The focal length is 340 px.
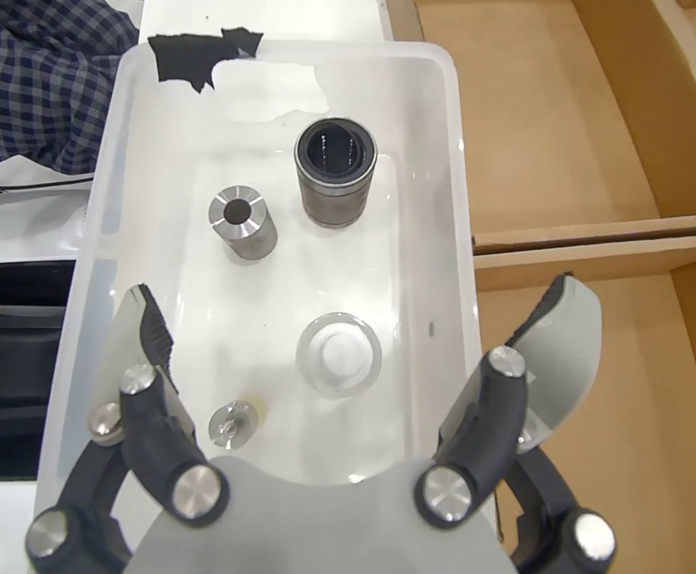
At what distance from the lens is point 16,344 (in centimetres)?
50.0

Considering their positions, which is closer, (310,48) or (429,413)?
(310,48)

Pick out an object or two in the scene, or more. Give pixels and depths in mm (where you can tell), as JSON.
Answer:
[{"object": "clear ring", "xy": [338, 355]}, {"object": "steel cylinder", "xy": [241, 223], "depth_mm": 210}, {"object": "small metal fitting", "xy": [234, 425], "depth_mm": 193}, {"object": "dark bearing", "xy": [336, 177], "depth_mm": 196}]

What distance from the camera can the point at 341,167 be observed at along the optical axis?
220mm

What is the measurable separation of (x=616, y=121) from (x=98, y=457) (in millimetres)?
417

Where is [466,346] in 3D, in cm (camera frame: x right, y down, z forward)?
(5.4, 2.7, 15.4)

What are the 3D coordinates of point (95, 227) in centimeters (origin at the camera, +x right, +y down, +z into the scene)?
(-12.4, -2.9, 15.6)

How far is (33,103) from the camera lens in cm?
36.8

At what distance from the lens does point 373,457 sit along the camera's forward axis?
233 mm

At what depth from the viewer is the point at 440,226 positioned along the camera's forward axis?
0.611 feet

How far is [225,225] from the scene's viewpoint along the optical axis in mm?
207

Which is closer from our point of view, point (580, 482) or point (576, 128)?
point (580, 482)

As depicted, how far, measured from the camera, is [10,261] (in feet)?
1.51

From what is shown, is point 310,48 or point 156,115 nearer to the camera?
point 310,48

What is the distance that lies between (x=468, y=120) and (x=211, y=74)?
210 mm

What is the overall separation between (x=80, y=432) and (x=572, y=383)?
0.20 meters

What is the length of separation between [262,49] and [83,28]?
0.43 meters

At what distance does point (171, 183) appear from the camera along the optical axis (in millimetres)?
258
